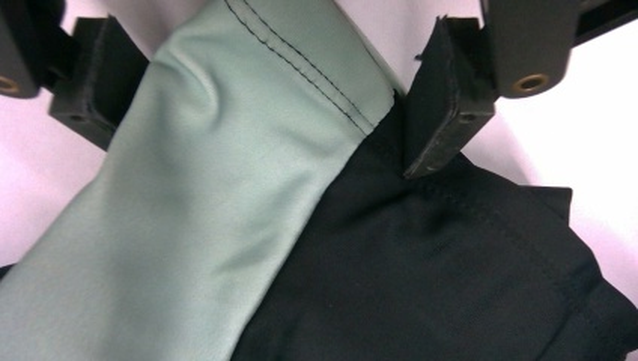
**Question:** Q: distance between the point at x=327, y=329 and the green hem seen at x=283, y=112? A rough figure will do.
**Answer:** 7 cm

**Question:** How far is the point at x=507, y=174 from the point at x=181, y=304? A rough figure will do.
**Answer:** 10 cm

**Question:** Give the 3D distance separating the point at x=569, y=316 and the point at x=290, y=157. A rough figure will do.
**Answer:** 11 cm

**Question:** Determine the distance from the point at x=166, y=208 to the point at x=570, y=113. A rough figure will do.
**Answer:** 14 cm

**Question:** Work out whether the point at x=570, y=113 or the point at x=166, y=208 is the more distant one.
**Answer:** the point at x=570, y=113

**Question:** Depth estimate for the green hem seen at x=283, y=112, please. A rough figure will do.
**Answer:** 8 cm

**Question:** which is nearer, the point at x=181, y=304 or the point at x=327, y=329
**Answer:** the point at x=181, y=304

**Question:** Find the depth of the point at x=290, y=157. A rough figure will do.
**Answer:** 9 cm

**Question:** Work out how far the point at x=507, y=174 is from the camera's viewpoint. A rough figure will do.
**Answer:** 10 cm

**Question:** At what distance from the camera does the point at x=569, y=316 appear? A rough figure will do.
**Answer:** 11 cm

